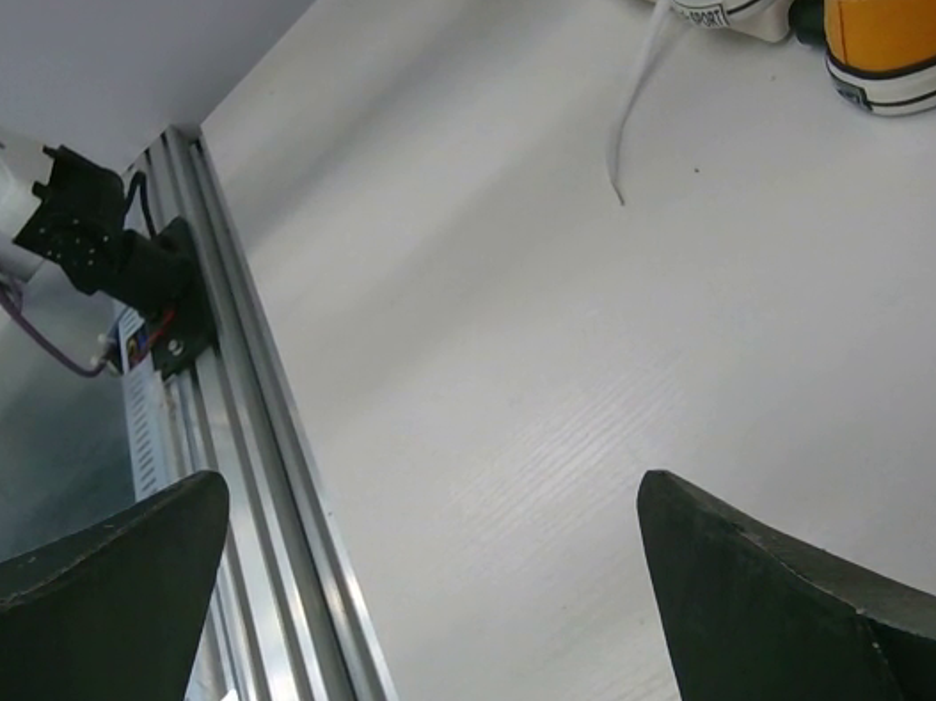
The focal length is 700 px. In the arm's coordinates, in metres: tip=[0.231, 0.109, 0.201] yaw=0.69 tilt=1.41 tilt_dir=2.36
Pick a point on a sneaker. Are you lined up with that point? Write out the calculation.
Sneaker: at (896, 18)
Going straight down, the gripper lands at: (677, 634)
Gap right in the picture ≈ 0.144 m
Gap up in the picture ≈ 0.222 m
Picture right, in the arm's axes = (cos(yaw), sin(yaw)) = (cos(0.69), sin(0.69)) = (0.771, 0.637)
Picture up, in the arm's axes = (-sin(yaw), cos(yaw)) = (-0.637, 0.771)
Move = gap right · picture right + gap up · picture up = 0.144 · (0.771, 0.637) + 0.222 · (-0.637, 0.771) = (-0.030, 0.263) m
New position = tip + move = (0.231, 0.109) + (-0.030, 0.263) = (0.201, 0.372) m
Length of the move = √((-0.030)² + 0.263²) = 0.265 m
Lined up (within 0.02 m)? 0.265 ≥ 0.02, so no
